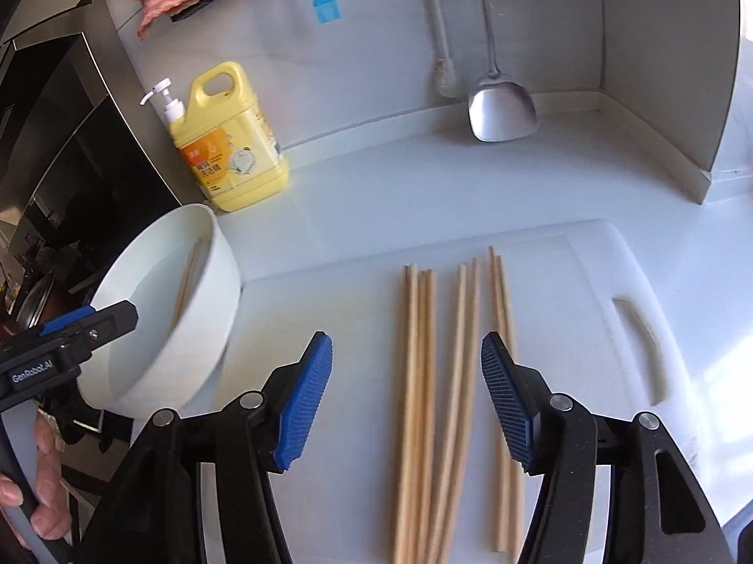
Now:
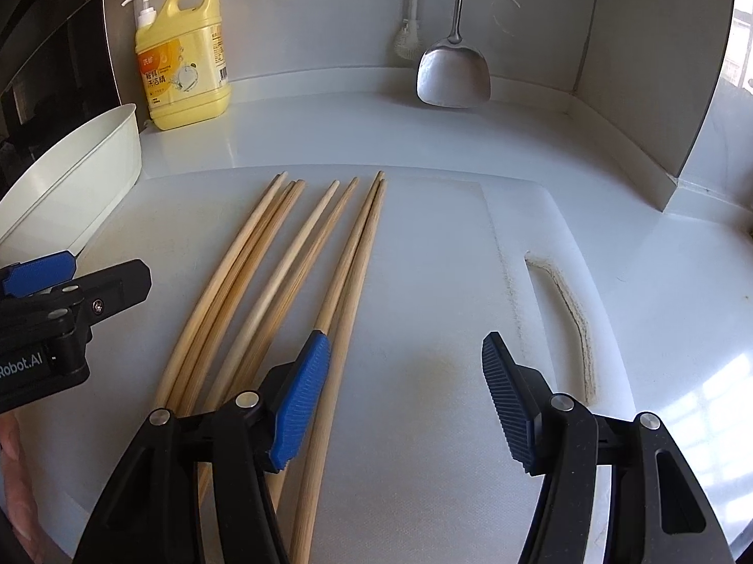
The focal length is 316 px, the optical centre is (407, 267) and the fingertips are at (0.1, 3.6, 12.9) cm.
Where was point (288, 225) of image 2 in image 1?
[443, 315]
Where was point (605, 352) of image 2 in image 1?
[672, 364]
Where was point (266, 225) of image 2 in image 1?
[425, 320]
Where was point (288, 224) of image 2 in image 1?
[443, 315]
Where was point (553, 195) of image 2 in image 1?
[618, 226]
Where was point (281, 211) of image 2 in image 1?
[430, 304]
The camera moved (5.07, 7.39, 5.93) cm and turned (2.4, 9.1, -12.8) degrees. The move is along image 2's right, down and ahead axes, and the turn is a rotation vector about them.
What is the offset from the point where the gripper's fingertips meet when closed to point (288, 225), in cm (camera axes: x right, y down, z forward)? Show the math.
Match in image 1: (443, 315)
Lens distortion: small
With the camera's turn undone = (443, 315) rotated by (-2.4, -9.1, 12.8) degrees = (380, 330)
Parallax in y = 330 - 225 = 105 px
Pixels from centre = 330 - 267 = 63 px
Depth = (focal length * move down - pixels from centre * move ahead) / parallax = (316 * 7.39 - 63 * 5.93) / 105 = (2335.24 - 373.59) / 105 = 1961.65 / 105 = 18.7 cm
Right of the camera: about -7.5 cm
Down from the camera: about -2.7 cm
From the fingertips = (right, down, depth) - fingertips = (-7.5, -2.7, 18.7) - (0.1, 3.6, 12.9) = (-7.6, -6.3, 5.8) cm
Is that point where the fingertips would close? no
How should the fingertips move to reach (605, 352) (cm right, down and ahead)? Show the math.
Match in image 1: (672, 364)
Lens distortion: too large to triangulate
Depth by eye: about 13.9 cm
Right of the camera: about 10.5 cm
Down from the camera: about 4.5 cm
From the fingertips = (right, down, depth) - fingertips = (10.5, 4.5, 13.9) - (0.1, 3.6, 12.9) = (10.4, 0.9, 1.0) cm
Is that point where the fingertips would close? no
